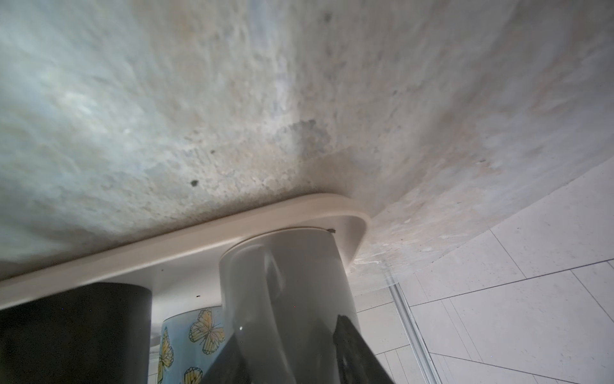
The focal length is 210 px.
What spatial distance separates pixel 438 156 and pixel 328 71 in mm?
79

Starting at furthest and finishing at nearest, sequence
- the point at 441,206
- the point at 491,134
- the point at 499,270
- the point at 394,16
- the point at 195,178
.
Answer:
the point at 499,270 → the point at 441,206 → the point at 491,134 → the point at 195,178 → the point at 394,16

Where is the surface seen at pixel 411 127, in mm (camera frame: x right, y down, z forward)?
(44, -27, 81)

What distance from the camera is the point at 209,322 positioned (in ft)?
0.794

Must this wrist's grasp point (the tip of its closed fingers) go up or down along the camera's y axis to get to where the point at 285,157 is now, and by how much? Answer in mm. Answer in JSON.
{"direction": "up", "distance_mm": 67}

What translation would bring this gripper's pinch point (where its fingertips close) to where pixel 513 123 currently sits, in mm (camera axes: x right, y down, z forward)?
(98, -85, 2)

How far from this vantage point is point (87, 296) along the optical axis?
11.4cm

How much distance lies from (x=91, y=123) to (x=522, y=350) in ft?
1.833

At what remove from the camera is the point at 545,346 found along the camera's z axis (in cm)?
30.5

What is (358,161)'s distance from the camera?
0.090 m

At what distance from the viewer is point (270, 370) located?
7.6 centimetres

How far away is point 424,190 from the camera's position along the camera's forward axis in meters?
0.133

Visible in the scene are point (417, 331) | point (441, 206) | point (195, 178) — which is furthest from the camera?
point (417, 331)

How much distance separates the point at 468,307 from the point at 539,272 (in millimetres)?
189

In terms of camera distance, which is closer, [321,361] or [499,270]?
[321,361]

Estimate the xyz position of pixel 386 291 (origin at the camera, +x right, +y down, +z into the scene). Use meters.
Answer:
(0.318, 0.288, 0.757)

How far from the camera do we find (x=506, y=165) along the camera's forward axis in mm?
132

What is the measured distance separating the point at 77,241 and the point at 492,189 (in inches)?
9.90

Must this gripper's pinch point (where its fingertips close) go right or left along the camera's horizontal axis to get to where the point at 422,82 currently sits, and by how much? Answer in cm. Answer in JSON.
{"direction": "right", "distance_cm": 3.9}

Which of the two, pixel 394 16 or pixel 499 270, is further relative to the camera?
pixel 499 270

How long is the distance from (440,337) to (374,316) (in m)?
0.204

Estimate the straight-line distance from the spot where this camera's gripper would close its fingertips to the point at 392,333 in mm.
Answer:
770

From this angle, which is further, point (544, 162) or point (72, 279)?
point (544, 162)

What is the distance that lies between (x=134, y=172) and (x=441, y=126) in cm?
11.1

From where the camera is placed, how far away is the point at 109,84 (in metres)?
0.045

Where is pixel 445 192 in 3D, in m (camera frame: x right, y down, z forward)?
(0.100, -0.008, 0.144)

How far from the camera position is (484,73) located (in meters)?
0.068
